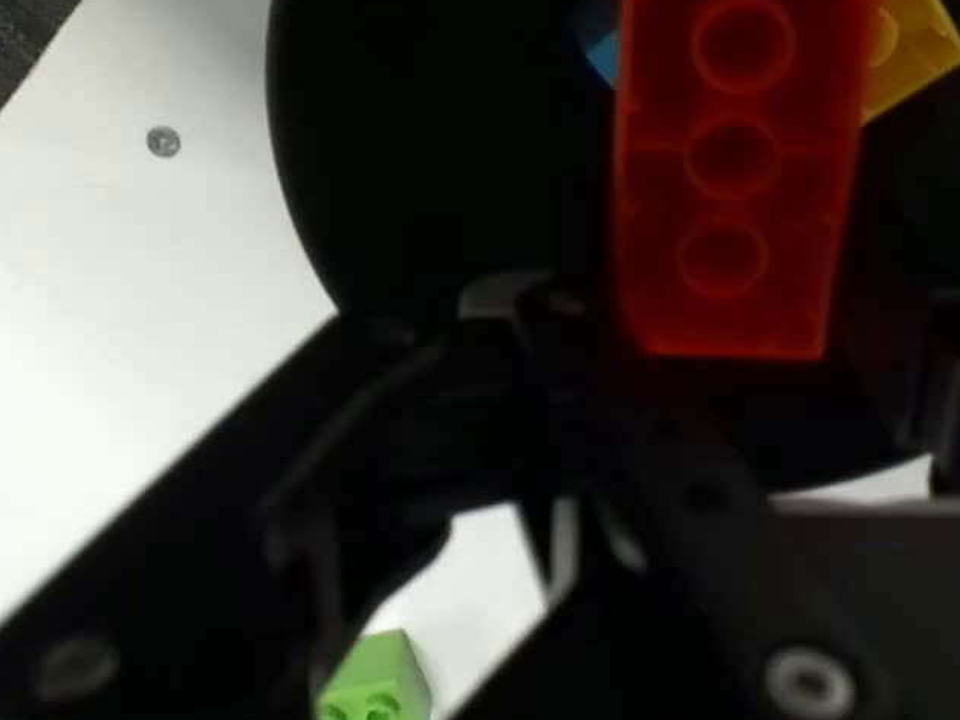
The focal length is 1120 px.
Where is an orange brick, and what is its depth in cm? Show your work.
Position in the image: (740, 196)
Edges: (614, 121), (860, 132)
Apparent size = √((860 − 614)² + (132 − 121)²) = 246 px
Actual size ≈ 3.3 cm
Distance = focal length × actual size ÷ apparent size = 1120 × 3.3 ÷ 246 = 15.0 cm
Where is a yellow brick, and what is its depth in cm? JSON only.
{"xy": [910, 69], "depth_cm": 22.8}
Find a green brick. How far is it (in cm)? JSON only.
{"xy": [375, 693], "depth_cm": 33.1}
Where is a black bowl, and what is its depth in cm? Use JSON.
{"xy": [405, 158], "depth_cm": 25.3}
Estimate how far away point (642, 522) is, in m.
0.085
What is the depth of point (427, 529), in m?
0.120
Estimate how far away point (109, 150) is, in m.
0.280
